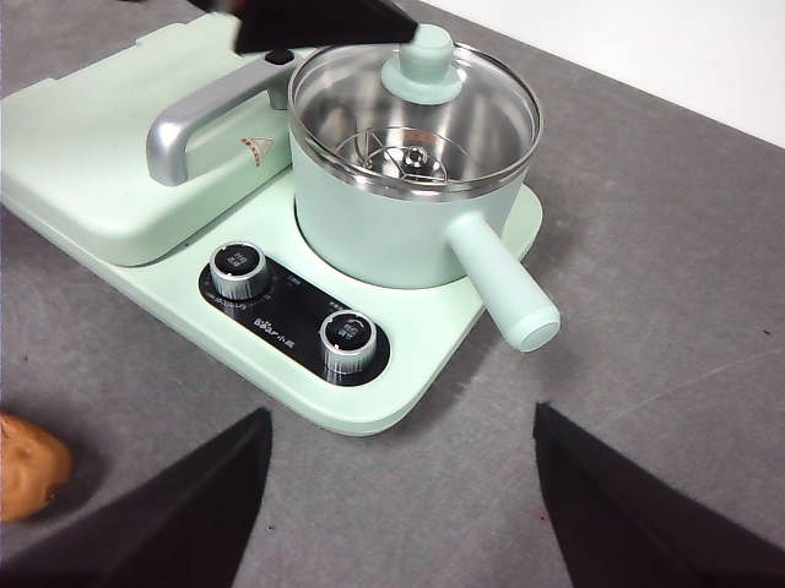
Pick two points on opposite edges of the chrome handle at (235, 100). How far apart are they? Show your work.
Real size ≈ 12.9 cm
Opposite edges: (147, 165), (295, 57)
Size in pixels = √((295 - 147)² + (165 - 57)²) = 183 px
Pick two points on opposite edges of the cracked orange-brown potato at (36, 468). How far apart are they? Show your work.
Real size ≈ 4.5 cm
Opposite edges: (36, 425), (36, 511)
Size in pixels = 511 - 425 = 86 px
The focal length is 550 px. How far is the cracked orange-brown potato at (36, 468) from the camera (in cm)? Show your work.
Depth = focal length · real size / size in pixels = 550 · 4.5 / 86 = 28.8 cm
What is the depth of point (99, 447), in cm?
33.6
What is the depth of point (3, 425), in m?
0.292
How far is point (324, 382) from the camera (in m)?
0.317
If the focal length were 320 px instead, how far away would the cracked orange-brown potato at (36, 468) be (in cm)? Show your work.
Depth = focal length · real size / size in pixels = 320 · 4.5 / 86 = 16.7 cm
